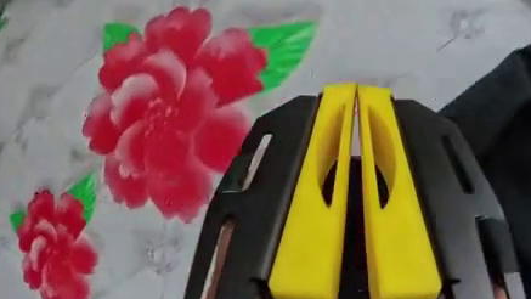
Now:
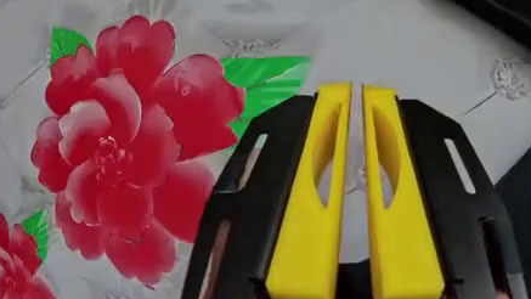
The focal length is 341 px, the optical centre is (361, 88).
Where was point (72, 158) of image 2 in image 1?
[123, 122]
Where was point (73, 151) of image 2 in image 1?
[124, 116]
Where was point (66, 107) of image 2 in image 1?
[118, 82]
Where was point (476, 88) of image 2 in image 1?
[447, 36]
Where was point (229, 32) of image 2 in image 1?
[254, 11]
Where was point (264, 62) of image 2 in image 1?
[282, 29]
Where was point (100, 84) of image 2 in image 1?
[149, 60]
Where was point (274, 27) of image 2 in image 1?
[288, 4]
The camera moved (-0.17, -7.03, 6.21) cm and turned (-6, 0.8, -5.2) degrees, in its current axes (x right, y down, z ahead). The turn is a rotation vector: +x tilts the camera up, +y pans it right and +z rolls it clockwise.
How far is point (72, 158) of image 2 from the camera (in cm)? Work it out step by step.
Match in image 1: (123, 122)
Lens distortion: too large to triangulate
Estimated depth ~ 20.0 cm
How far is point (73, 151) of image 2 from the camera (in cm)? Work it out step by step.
Match in image 1: (124, 116)
Lens distortion: too large to triangulate
Estimated depth ~ 20.1 cm
